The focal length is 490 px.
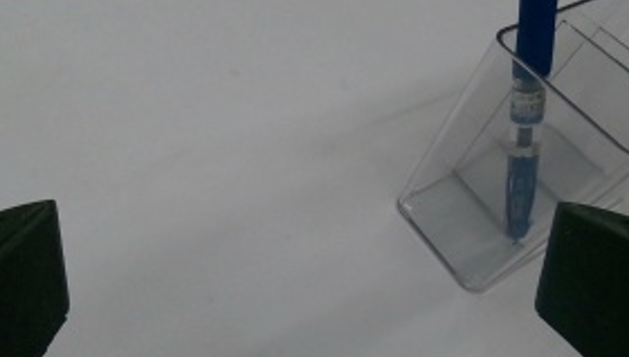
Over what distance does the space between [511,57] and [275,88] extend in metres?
0.145

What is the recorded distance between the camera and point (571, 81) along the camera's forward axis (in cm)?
20.3

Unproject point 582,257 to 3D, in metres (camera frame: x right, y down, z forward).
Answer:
(0.046, 0.014, 0.086)

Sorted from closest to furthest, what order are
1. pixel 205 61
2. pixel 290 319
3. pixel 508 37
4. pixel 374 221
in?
pixel 508 37 → pixel 290 319 → pixel 374 221 → pixel 205 61

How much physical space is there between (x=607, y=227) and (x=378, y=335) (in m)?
0.140

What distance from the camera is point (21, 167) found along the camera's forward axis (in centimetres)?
22.1

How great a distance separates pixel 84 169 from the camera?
0.227 meters

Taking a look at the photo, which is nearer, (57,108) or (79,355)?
(79,355)

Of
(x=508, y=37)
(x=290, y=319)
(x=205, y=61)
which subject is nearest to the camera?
(x=508, y=37)

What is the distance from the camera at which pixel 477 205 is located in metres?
0.205

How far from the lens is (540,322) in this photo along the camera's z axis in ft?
0.746

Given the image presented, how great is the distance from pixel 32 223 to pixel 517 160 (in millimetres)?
158

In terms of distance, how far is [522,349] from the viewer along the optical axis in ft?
0.713

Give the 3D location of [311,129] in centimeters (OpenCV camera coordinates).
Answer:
(-0.2, -2.7, 27.0)

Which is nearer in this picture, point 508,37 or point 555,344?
point 508,37

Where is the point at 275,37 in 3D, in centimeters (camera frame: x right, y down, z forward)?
(-2.5, -8.8, 30.9)

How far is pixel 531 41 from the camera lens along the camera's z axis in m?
0.176

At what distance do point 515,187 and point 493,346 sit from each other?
7.6cm

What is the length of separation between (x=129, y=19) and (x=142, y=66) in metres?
0.042

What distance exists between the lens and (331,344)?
201 mm

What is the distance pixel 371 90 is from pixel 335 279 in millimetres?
126

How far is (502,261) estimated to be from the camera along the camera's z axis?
210mm

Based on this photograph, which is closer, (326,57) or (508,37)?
(508,37)
